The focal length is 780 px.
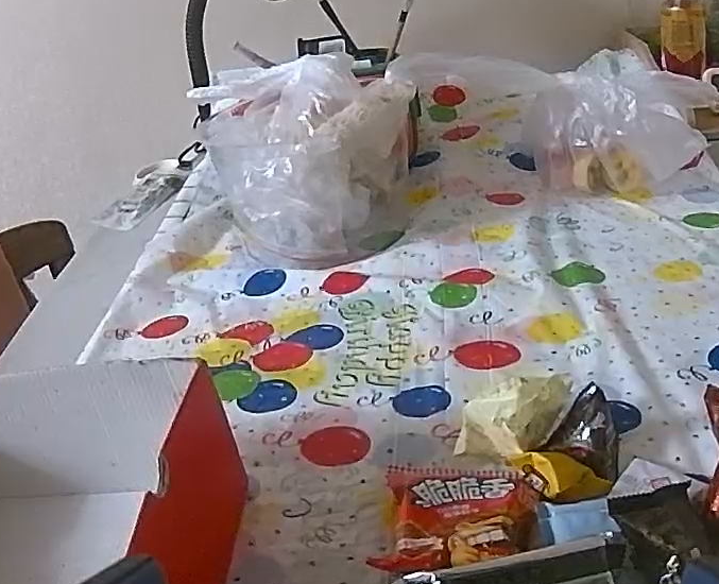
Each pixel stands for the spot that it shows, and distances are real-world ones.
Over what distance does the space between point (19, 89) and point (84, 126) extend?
0.134 meters

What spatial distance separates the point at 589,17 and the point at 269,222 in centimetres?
66.9

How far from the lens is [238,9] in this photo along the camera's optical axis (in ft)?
3.770

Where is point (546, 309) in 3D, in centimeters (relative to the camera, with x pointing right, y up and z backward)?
(15.2, -1.3, -63.6)

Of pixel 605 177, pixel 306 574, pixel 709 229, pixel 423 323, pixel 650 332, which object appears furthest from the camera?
pixel 605 177

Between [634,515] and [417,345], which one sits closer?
[634,515]

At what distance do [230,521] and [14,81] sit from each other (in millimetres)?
1016

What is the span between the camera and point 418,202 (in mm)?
863

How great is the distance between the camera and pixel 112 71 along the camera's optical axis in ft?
3.911

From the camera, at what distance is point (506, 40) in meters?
1.159

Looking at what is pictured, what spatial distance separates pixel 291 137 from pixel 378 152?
84 millimetres

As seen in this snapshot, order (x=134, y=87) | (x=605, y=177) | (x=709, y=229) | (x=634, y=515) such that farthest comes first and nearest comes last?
(x=134, y=87) > (x=605, y=177) > (x=709, y=229) > (x=634, y=515)

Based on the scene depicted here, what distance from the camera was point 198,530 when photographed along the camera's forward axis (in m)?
0.416

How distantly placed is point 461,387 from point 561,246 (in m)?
0.228

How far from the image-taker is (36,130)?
1.239m

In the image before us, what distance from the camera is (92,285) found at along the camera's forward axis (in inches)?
33.66

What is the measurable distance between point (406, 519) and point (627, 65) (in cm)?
83.7

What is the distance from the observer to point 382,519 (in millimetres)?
465

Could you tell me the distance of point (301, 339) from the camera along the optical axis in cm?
66.5

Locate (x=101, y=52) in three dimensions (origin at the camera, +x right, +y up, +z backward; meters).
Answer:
(-0.412, 0.386, -1.177)

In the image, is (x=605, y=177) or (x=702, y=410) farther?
(x=605, y=177)

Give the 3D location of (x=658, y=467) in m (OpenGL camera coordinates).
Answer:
(0.178, -0.103, -0.439)

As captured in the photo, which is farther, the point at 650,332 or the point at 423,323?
the point at 423,323
